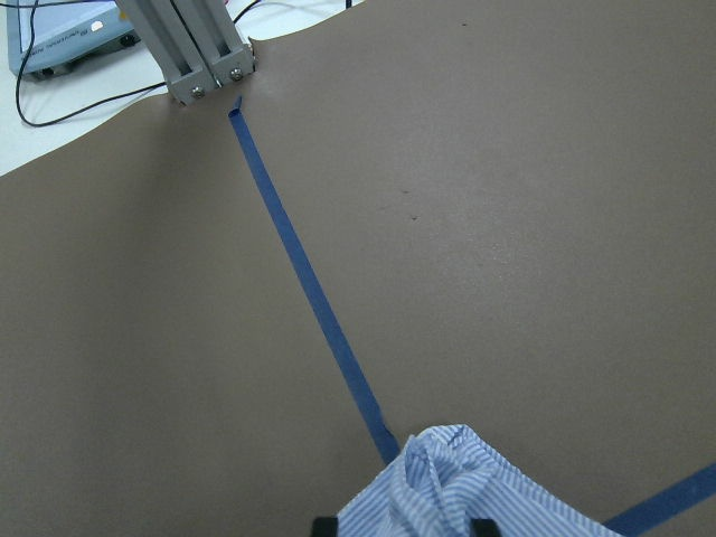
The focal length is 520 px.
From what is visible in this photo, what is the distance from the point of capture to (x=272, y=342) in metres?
0.292

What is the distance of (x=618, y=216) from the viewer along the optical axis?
0.287 meters

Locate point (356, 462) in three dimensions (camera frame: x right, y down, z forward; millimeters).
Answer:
(-2, 95, 251)

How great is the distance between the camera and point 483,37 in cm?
37.8

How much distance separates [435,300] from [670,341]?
11.5 centimetres

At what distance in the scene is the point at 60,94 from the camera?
0.638 meters

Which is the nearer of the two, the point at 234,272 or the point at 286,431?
the point at 286,431

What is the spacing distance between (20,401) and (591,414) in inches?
12.51

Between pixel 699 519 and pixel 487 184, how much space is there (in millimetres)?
196

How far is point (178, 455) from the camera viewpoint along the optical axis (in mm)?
272

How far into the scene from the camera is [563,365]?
0.254 meters

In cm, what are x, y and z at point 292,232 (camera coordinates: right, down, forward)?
(-4.2, -2.2, 32.8)

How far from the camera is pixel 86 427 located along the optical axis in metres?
0.291

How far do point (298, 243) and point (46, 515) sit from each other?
20.0 centimetres

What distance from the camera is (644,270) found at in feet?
0.882

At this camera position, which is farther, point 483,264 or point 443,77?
point 443,77

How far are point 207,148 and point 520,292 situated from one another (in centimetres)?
24.5

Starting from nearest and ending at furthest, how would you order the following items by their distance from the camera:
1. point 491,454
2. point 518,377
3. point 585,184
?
point 491,454 → point 518,377 → point 585,184

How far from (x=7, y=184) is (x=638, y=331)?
1.491ft

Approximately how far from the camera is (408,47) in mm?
389

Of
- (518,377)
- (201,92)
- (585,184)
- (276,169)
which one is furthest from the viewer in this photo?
(201,92)

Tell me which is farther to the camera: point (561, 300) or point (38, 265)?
point (38, 265)

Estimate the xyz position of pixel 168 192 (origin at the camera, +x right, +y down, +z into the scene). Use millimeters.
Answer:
(-135, -52, 366)
